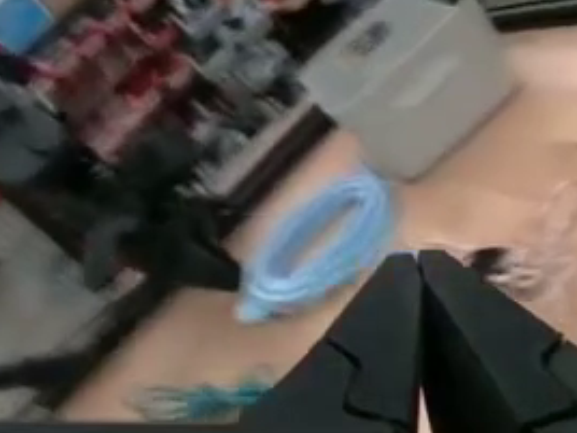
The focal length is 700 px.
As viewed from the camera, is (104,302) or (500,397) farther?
(104,302)

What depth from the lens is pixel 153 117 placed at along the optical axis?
2387 millimetres

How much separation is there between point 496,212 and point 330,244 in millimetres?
143

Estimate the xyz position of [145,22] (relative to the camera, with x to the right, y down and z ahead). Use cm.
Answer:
(-47.3, -64.7, 230.9)

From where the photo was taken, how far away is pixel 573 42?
1.614ft

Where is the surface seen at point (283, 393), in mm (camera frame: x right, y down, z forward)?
(0, 16, 64)

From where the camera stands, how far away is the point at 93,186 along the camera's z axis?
0.594 metres

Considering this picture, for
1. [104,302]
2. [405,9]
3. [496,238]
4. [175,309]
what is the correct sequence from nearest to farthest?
[496,238] → [405,9] → [175,309] → [104,302]

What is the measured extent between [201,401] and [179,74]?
1.981 m

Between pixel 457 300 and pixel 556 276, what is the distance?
27.4cm

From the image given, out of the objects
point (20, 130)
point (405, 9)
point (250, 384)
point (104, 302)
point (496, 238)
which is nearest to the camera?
point (496, 238)

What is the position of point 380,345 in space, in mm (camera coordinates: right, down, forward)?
(10, 13, 72)

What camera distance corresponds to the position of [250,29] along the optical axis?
2.294 meters

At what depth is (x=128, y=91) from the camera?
94.68 inches

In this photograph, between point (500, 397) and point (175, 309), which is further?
point (175, 309)

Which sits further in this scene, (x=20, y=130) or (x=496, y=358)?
(x=20, y=130)

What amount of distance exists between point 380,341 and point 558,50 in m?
0.486

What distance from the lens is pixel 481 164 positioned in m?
0.465

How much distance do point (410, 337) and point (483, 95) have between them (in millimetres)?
452

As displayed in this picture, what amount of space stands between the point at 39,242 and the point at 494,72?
2643 mm

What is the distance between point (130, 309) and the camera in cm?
72.7

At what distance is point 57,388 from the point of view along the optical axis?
0.718 m

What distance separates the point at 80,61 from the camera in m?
2.356
